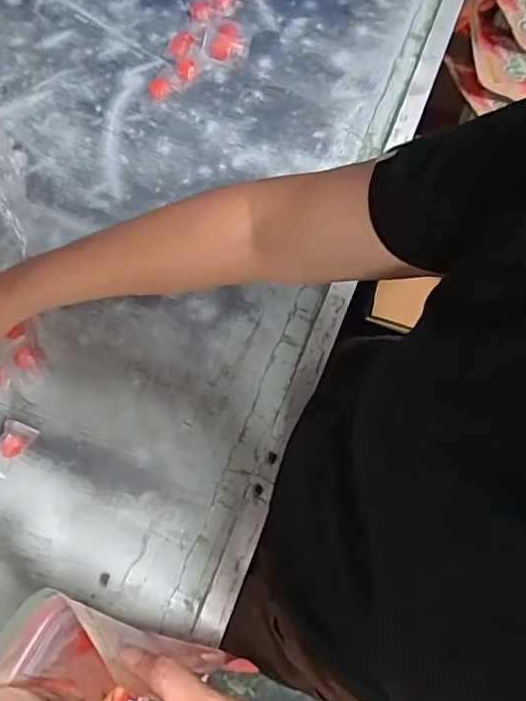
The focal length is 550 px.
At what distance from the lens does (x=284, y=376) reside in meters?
0.55

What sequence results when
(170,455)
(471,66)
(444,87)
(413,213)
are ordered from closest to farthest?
(413,213)
(170,455)
(471,66)
(444,87)

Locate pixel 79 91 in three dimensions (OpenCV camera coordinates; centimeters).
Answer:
(-21.0, -29.7, 58.4)

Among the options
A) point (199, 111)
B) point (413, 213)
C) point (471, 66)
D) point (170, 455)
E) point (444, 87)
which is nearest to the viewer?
point (413, 213)

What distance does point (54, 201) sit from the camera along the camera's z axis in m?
0.56

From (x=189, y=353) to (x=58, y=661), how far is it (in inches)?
10.71

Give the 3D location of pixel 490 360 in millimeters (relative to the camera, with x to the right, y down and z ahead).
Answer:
(107, 3, 283)

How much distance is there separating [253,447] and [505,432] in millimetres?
284

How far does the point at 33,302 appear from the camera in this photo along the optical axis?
17.71 inches

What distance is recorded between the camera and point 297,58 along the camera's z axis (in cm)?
61.7

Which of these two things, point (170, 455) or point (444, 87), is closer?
point (170, 455)

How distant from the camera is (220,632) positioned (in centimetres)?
51.0

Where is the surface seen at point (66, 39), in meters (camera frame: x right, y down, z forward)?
(-0.232, -0.370, 0.596)

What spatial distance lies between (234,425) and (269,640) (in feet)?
0.72

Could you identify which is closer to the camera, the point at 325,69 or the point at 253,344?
the point at 253,344

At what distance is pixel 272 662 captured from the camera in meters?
0.59

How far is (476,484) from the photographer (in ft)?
0.99

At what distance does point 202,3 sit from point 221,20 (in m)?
0.03

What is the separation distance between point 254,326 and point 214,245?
0.485 ft

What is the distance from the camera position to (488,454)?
0.971 ft

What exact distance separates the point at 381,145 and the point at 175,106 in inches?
9.14

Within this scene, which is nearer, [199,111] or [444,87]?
[199,111]

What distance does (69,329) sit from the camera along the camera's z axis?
0.54 m
